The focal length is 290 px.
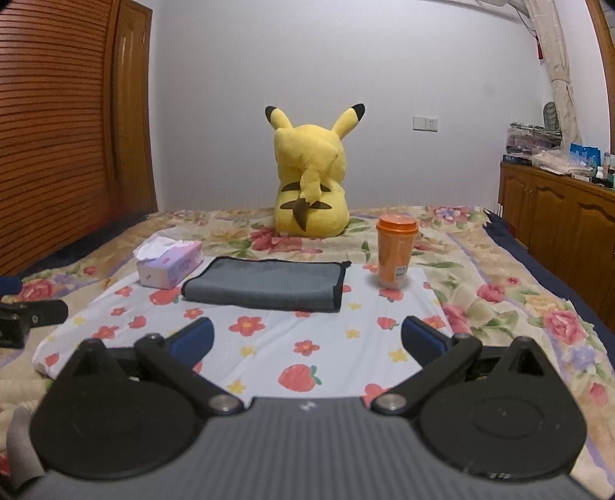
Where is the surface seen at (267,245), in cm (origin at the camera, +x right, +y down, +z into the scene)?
(-12.3, -1.9, 81.7)

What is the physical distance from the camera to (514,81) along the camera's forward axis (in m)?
1.333

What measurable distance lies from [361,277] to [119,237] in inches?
31.21

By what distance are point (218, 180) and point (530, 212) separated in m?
2.041

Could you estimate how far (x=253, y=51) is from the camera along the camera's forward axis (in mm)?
1529

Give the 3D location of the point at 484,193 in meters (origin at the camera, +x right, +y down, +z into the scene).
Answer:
(1.216, -0.411, 1.692)

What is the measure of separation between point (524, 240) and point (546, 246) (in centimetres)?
22.7

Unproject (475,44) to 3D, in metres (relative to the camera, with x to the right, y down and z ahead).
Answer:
(1.135, -1.430, 1.301)

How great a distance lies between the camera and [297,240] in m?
0.840

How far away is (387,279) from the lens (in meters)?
0.540

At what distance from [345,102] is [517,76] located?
1.313 metres

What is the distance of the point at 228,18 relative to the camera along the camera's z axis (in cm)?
143.4

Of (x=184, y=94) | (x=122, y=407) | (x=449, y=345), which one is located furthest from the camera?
(x=184, y=94)

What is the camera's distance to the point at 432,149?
164.8 centimetres

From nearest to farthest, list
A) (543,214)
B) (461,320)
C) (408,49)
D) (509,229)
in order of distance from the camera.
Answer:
(461,320), (509,229), (543,214), (408,49)

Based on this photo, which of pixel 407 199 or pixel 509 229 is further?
pixel 407 199

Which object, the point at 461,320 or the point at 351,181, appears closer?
the point at 461,320

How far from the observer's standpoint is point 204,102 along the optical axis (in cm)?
168.7

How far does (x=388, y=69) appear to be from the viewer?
4.896 feet

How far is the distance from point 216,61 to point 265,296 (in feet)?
6.100

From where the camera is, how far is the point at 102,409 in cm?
4.3

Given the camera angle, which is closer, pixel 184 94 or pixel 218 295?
pixel 218 295

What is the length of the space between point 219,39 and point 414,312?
206.5 cm
